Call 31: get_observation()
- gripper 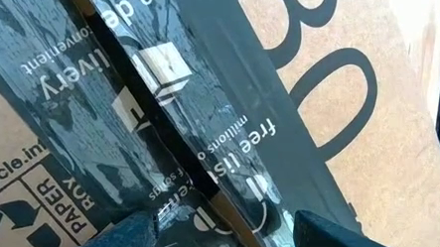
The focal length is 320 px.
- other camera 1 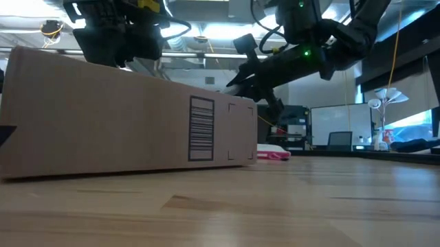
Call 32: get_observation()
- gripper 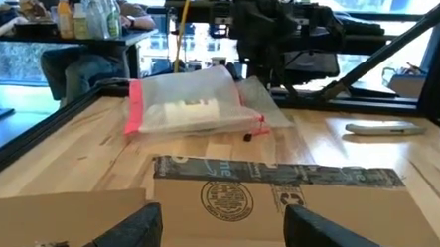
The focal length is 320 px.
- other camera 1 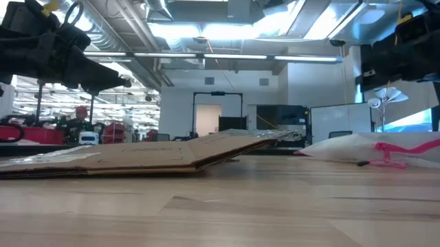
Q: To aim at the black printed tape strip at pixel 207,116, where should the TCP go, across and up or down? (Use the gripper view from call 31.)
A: 0.3 cm left, then 3.5 cm up
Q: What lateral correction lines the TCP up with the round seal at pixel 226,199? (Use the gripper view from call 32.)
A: 3.0 cm right
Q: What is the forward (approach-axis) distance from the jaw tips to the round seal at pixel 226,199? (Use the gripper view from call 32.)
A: 19.0 cm
